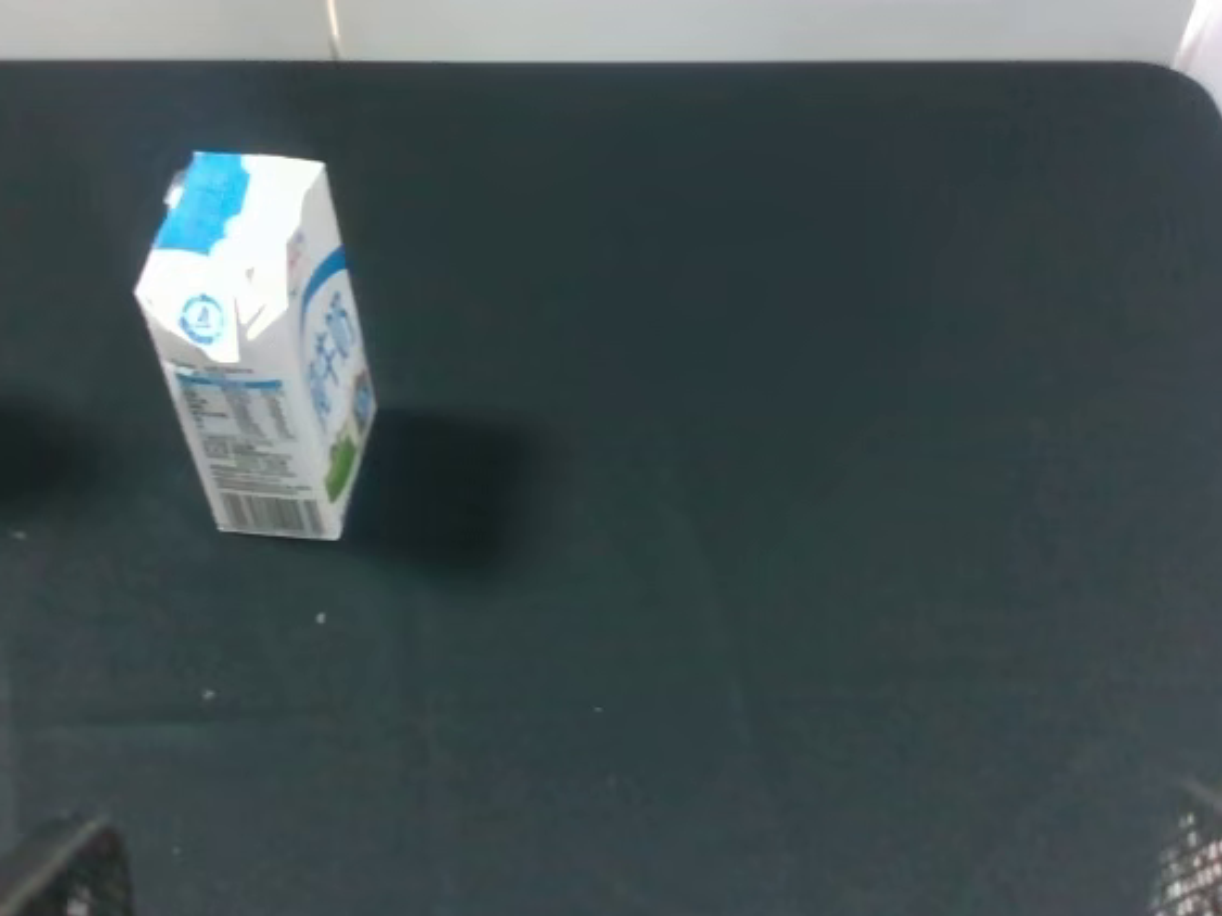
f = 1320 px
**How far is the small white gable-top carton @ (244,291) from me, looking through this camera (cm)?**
37.6 centimeters.

